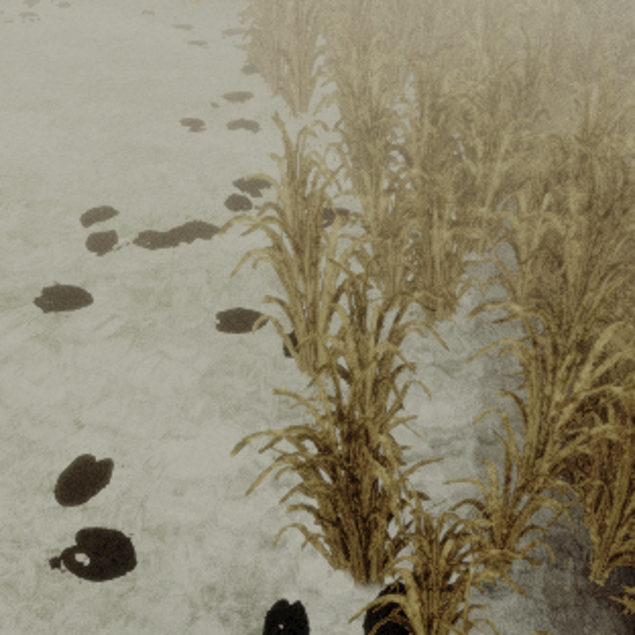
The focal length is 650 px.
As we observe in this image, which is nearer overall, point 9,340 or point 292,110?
point 9,340

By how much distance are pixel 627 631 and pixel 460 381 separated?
2.36 m

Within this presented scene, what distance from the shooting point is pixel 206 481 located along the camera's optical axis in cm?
507

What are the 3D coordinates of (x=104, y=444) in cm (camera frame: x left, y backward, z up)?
(173, -538, -104)

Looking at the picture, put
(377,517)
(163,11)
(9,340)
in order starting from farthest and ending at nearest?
(163,11) → (9,340) → (377,517)

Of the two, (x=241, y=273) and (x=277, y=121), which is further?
(x=241, y=273)

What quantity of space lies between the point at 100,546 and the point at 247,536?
3.26 ft

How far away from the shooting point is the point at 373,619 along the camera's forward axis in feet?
12.9

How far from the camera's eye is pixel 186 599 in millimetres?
4334

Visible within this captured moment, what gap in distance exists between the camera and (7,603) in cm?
436

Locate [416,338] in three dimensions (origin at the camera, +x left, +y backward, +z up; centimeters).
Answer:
(-96, -625, -21)

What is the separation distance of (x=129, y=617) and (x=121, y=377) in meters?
2.27

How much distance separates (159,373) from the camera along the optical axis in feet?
19.7

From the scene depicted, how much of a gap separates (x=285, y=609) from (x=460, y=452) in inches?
75.1

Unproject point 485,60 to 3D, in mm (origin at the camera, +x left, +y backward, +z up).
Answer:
(-2266, -8690, 3465)

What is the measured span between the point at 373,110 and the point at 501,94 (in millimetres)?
1656

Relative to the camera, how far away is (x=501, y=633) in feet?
13.1

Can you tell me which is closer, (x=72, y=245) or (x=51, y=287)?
(x=51, y=287)

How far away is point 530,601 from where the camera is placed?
415cm

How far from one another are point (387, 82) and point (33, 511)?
262 inches

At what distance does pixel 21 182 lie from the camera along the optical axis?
339 inches

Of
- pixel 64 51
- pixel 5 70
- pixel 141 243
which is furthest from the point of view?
pixel 64 51

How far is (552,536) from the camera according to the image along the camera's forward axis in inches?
177
